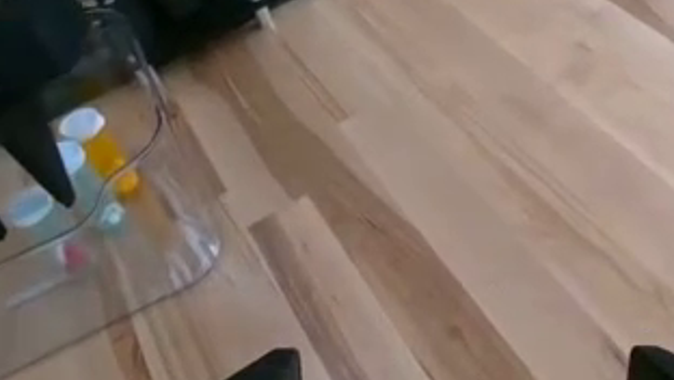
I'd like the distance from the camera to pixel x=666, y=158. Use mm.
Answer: around 404 mm
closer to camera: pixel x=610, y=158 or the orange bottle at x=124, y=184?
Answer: pixel x=610, y=158
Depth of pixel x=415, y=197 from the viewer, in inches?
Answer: around 17.3 in
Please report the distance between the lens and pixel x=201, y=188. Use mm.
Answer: around 501 mm
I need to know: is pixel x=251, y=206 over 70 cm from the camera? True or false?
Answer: false
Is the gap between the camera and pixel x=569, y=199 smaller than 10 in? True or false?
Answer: false
